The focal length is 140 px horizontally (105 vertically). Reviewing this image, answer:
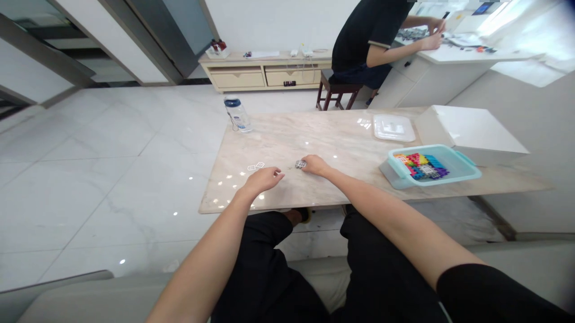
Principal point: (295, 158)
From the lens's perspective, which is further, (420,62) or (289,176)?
(420,62)

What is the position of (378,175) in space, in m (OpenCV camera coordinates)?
(0.340, 0.091, 0.580)

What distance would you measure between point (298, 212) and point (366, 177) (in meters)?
0.37

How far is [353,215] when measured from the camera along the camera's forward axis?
1.091ft

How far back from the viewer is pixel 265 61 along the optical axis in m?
1.45

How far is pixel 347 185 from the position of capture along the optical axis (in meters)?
0.35

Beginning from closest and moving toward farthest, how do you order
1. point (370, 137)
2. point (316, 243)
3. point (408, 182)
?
point (408, 182) → point (370, 137) → point (316, 243)

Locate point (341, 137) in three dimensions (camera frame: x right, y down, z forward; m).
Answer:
(0.235, -0.142, 0.719)

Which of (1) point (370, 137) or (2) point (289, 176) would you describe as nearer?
(2) point (289, 176)

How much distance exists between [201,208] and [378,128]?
918 millimetres

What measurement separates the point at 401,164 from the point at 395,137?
1.071ft

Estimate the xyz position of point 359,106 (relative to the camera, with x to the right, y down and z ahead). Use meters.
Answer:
(0.710, -0.773, 1.570)

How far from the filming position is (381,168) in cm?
58.7

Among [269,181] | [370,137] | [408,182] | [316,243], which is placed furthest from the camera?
[316,243]

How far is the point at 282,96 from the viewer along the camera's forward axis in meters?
1.85

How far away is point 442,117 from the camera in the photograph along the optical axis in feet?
2.04

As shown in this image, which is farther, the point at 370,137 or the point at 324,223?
the point at 324,223

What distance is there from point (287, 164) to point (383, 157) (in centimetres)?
42.6

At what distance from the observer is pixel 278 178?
0.43 m

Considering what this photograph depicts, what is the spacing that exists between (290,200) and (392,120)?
2.613ft

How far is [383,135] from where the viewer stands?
27.87 inches

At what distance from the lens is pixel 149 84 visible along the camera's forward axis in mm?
1799

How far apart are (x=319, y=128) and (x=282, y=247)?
882mm
